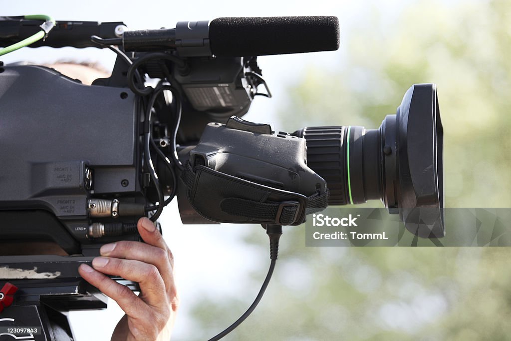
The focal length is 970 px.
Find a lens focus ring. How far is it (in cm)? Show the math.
Location: (329, 159)
Opposite edges: (319, 127), (342, 204)
Size in the image = √((342 − 319)² + (204 − 127)²) = 80 px
Real size ≈ 8.9 cm
Distance = focal length × real size / size in the image = 970 × 8.9 / 80 = 107.9 cm
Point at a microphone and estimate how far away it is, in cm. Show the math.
Location: (240, 37)
Opposite edges: (105, 41), (338, 33)
Size in the image = √((338 − 105)² + (41 − 33)²) = 233 px
Real size ≈ 25.5 cm
Distance = focal length × real size / size in the image = 970 × 25.5 / 233 = 106.2 cm
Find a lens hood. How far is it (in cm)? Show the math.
Location: (416, 162)
Opposite edges: (413, 85), (419, 235)
Size in the image = √((419 − 413)² + (235 − 85)²) = 150 px
Real size ≈ 16.0 cm
Distance = focal length × real size / size in the image = 970 × 16.0 / 150 = 103.5 cm
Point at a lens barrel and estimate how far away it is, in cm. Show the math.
Location: (388, 162)
Opposite edges: (295, 133), (442, 174)
Size in the image = √((442 − 295)² + (174 − 133)²) = 153 px
Real size ≈ 16.7 cm
Distance = focal length × real size / size in the image = 970 × 16.7 / 153 = 105.9 cm
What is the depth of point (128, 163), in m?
1.07
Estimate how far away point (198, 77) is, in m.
1.11
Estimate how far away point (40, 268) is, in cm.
107.7
